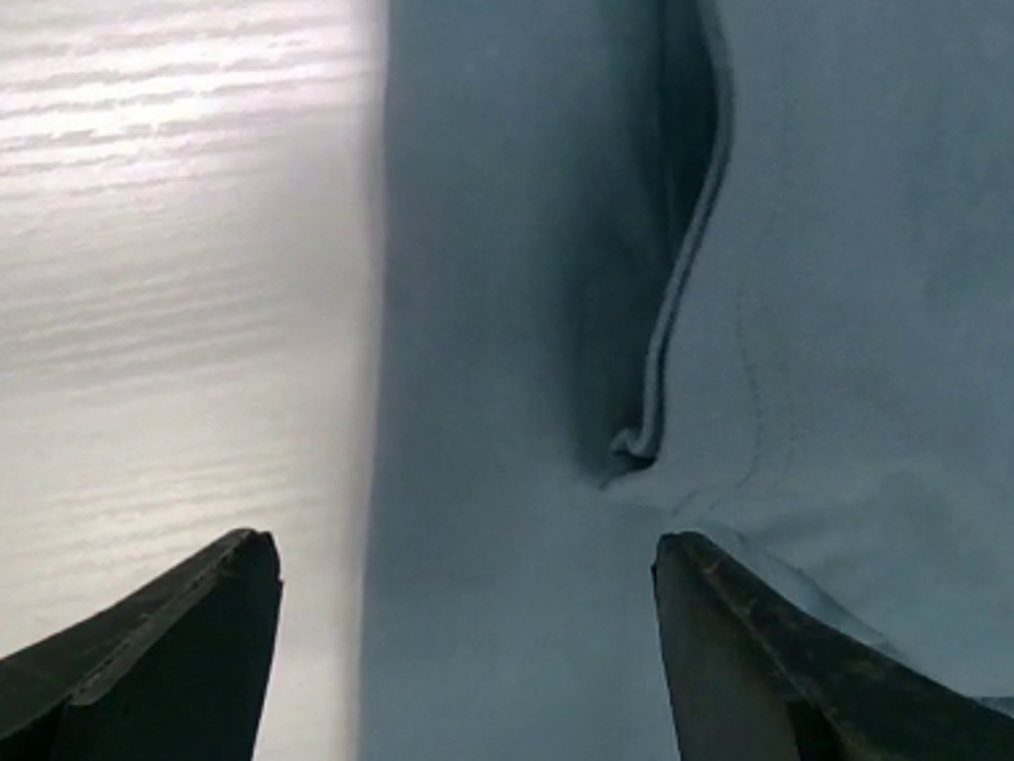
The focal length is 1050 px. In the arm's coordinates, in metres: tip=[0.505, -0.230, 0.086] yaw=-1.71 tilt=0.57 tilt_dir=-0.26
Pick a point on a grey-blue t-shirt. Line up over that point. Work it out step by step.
Grey-blue t-shirt: pixel (927, 180)
Going straight down, the gripper lands at: (452, 423)
Error right in the image ~ 0.088 m
Error up in the image ~ 0.047 m
Image right, in the arm's axes = (cos(yaw), sin(yaw)) = (cos(-1.71), sin(-1.71)) = (-0.139, -0.990)
Image up, in the arm's axes = (-sin(yaw), cos(yaw)) = (0.990, -0.139)
Move = error right * image right + error up * image up = 0.088 * (-0.139, -0.990) + 0.047 * (0.990, -0.139) = (0.034, -0.094) m
New position = tip + move = (0.505, -0.230) + (0.034, -0.094) = (0.539, -0.324) m
Distance to move = sqrt(0.034**2 + (-0.094)**2) = 0.100 m
Already lined up (within 0.02 m)? 0.100 >= 0.02, so no
